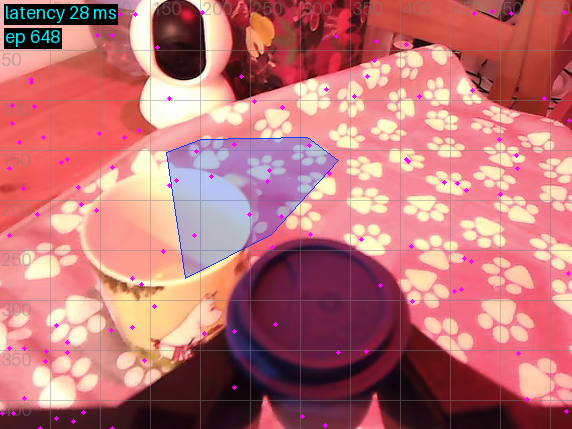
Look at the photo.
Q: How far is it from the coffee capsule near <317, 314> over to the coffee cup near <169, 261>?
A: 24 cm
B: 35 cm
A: A
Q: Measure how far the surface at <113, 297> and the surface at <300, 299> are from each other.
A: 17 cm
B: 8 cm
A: A
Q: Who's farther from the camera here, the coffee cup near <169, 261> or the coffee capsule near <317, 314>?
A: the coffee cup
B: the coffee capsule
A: A
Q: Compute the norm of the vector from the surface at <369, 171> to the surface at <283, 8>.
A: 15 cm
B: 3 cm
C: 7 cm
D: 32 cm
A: A
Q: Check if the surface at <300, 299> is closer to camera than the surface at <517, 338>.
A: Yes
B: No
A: A
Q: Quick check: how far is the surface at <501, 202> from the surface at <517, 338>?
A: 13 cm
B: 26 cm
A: A
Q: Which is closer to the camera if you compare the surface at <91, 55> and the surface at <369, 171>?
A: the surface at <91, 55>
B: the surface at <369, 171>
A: B
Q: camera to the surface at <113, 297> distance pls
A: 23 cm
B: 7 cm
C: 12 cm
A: A
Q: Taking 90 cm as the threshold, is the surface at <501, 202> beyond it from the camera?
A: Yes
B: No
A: B
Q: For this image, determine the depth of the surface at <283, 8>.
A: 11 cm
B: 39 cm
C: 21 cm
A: B
